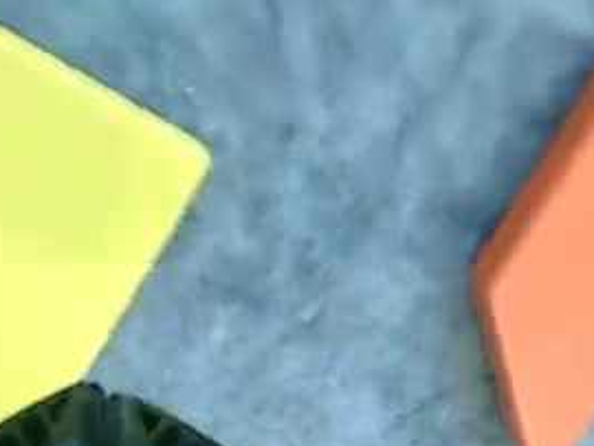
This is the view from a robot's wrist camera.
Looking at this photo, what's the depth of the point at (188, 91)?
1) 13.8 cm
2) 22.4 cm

1)

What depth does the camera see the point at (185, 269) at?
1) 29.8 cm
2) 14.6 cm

2)

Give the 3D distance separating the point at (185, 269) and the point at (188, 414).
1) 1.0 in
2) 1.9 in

1)

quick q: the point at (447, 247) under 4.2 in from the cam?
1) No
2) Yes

1)

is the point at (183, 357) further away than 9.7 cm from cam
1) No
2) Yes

2)

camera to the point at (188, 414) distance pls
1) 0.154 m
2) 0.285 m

1)

